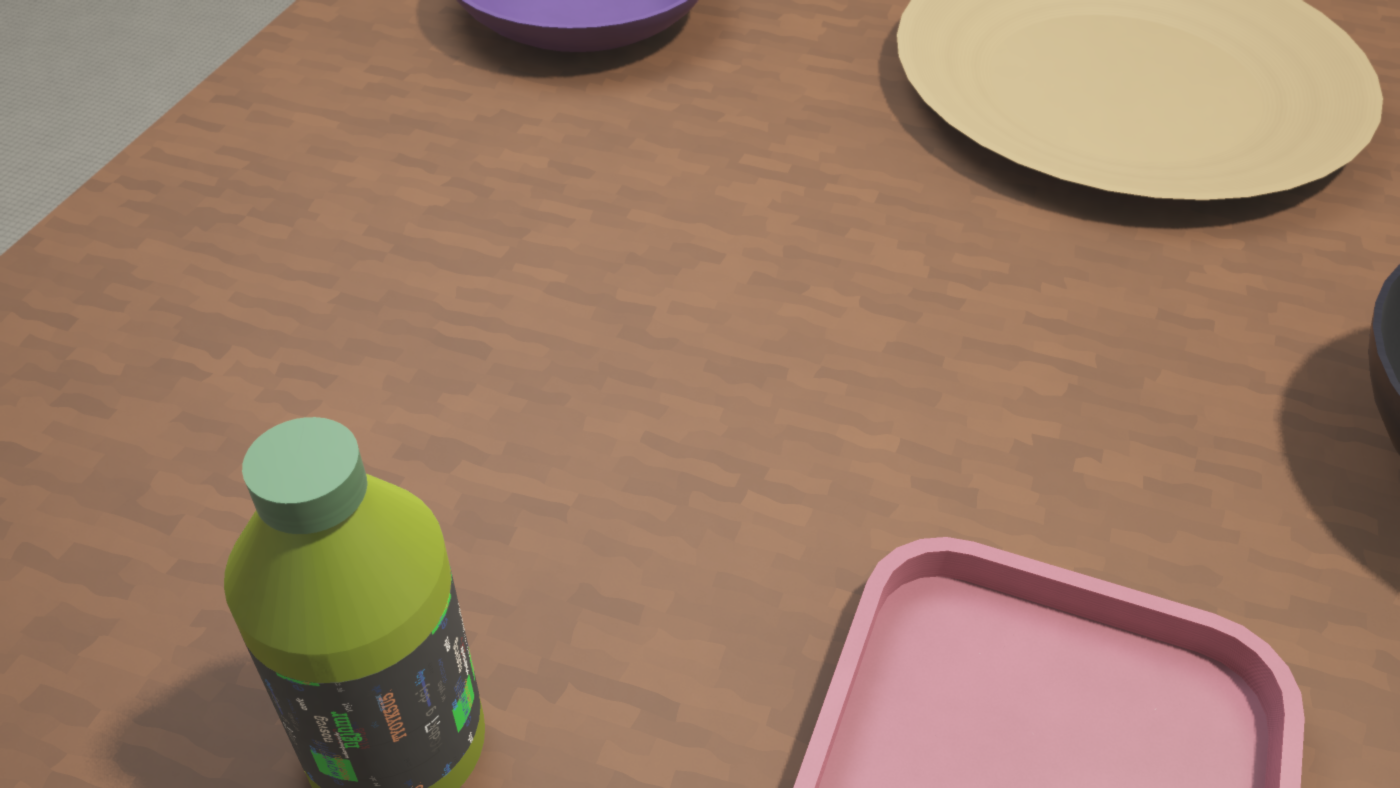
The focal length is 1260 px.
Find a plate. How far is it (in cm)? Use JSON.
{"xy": [1148, 89], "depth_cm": 72.1}
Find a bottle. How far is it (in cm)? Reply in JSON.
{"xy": [352, 616], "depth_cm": 34.3}
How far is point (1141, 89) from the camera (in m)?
0.721
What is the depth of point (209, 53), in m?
2.116
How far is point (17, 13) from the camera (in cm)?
220.1
